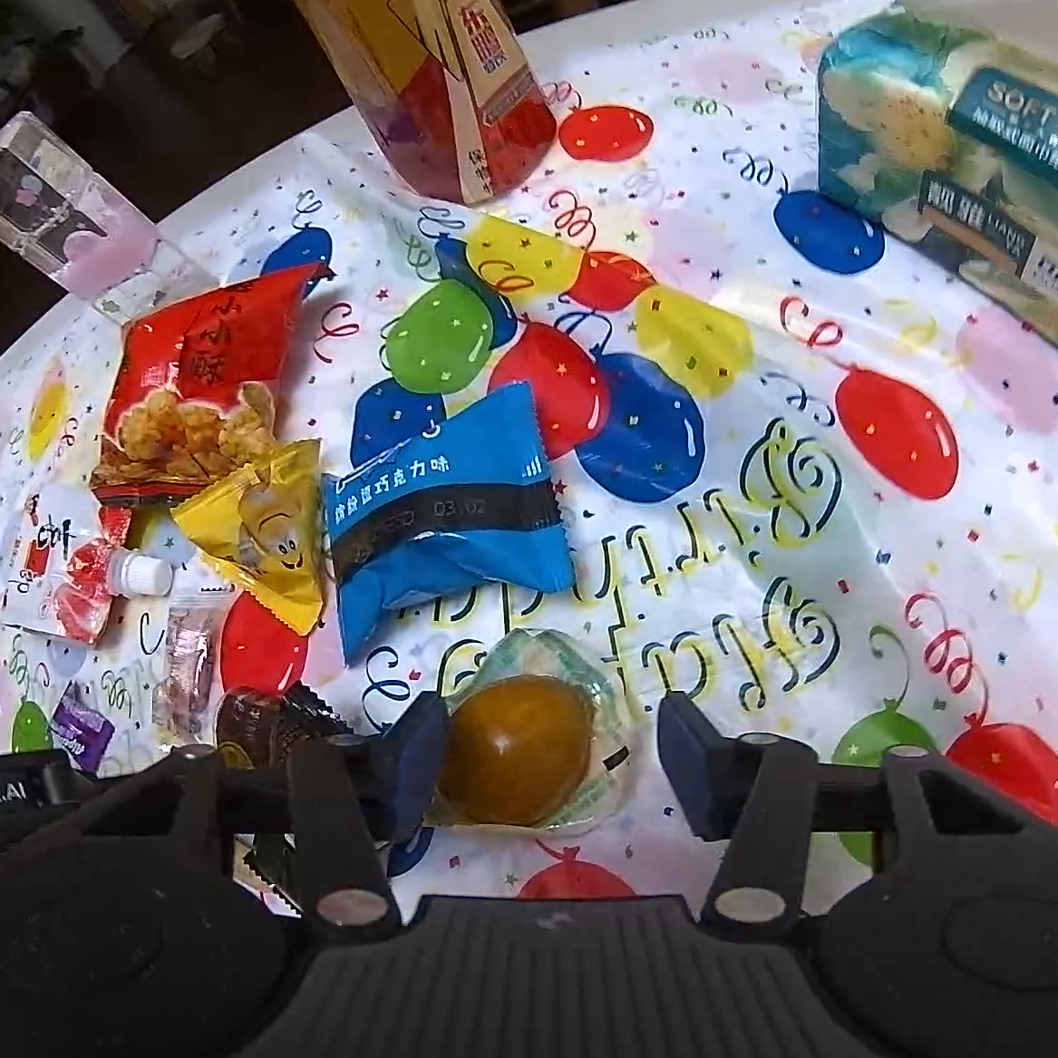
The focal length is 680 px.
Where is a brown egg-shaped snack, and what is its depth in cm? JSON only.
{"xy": [516, 757], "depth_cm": 16.3}
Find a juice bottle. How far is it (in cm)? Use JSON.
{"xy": [411, 24], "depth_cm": 17.9}
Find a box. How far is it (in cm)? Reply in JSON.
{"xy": [1000, 114], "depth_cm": 13.0}
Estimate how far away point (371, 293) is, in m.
0.267
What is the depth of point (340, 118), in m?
0.319
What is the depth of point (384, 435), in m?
0.239
